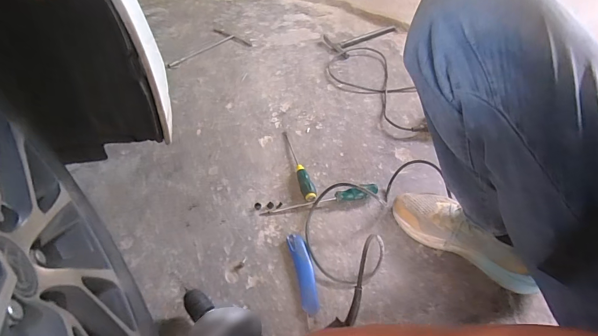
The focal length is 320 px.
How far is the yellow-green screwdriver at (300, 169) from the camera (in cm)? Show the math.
Edges: (284, 131), (312, 201)
Physical size across the line of sight ≈ 18.7 cm
Size in pixels = √((312 − 284)² + (201 − 131)²) = 75 px
Depth = focal length × physical size / size in pixels = 320 × 18.7 / 75 = 79.8 cm
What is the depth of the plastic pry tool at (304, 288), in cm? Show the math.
Edges: (294, 233), (315, 325)
Physical size across the line of sight ≈ 17.6 cm
Size in pixels = √((315 − 294)² + (325 − 233)²) = 94 px
Depth = focal length × physical size / size in pixels = 320 × 17.6 / 94 = 59.9 cm
